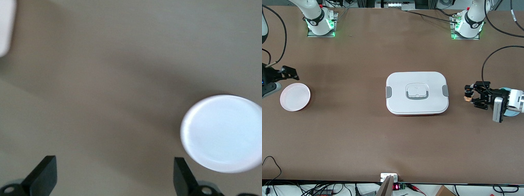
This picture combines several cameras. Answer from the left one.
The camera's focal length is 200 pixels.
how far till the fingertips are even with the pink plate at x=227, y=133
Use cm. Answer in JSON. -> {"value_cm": 28.1}
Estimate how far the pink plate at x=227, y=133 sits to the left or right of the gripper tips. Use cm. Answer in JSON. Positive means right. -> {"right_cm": 23.5}
